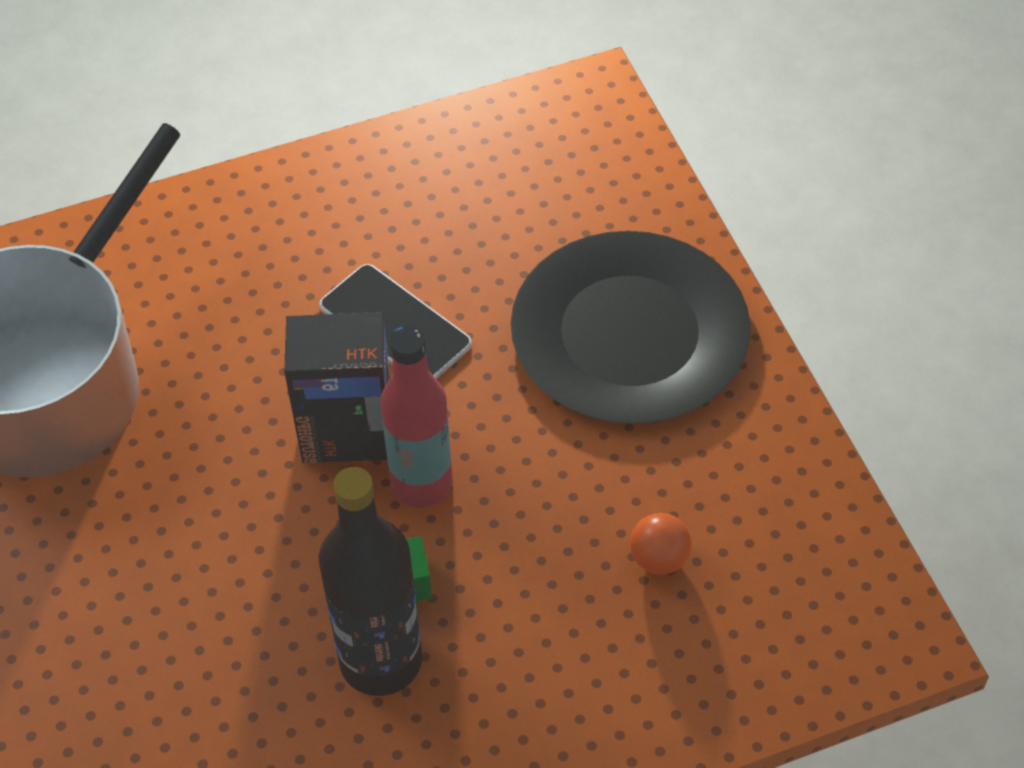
Looking through the camera, the plate at pixel (x=630, y=326) is about 1.91m away.
From the look of it, the box at pixel (x=337, y=385) is 1.71m from the camera.
From the look of it, the point at (x=155, y=168) is 1.87m from the camera.
Looking through the camera, the ball at pixel (x=660, y=543) is about 1.70m away.
The depth gap between the point at (x=407, y=503) and the farther point at (x=166, y=167) is 1.11m.
